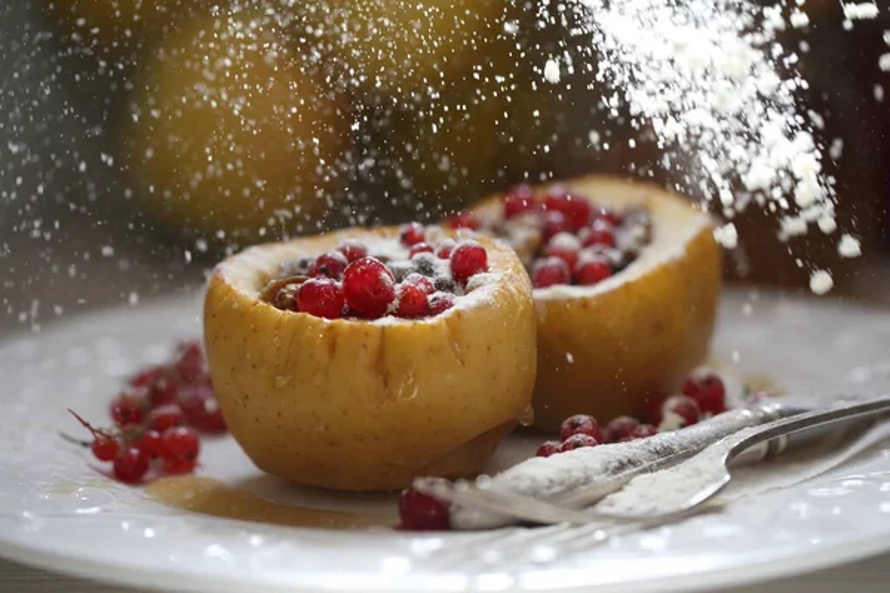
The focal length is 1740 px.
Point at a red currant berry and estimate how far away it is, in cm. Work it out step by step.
Location: (368, 286)
Edges: (359, 260), (378, 316)
Size in the image = √((378 - 359)² + (316 - 260)²) = 59 px
Real size ≈ 1.3 cm
Distance from the camera = focal length × real size / size in the image = 1740 × 1.3 / 59 = 38.3 cm
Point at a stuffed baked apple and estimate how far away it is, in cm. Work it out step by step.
Location: (371, 355)
Edges: (211, 360), (534, 346)
Size in the image = √((534 - 211)² + (360 - 346)²) = 323 px
Real size ≈ 7.2 cm
Distance from the camera = focal length × real size / size in the image = 1740 × 7.2 / 323 = 38.8 cm
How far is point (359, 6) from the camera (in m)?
0.469
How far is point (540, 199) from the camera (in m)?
0.488
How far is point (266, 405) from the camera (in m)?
0.390
